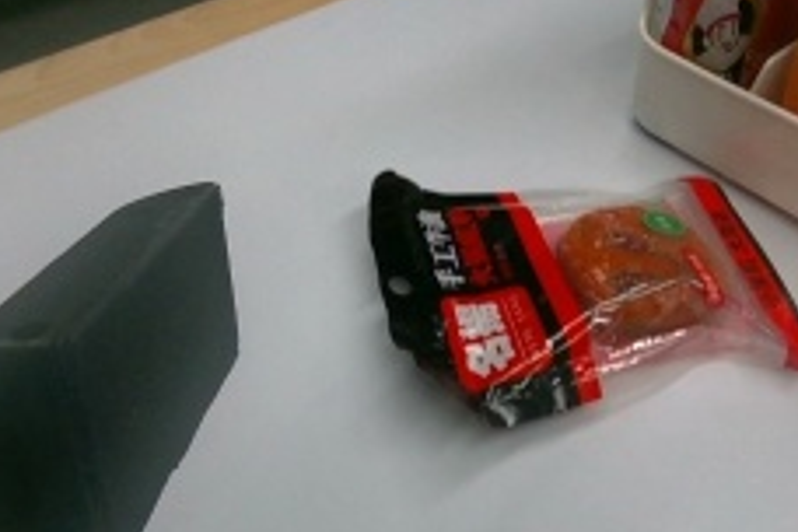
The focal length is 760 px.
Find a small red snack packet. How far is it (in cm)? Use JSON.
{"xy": [554, 288], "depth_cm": 26.9}
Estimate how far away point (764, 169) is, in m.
0.323
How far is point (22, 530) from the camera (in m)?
0.067
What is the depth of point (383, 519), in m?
0.223
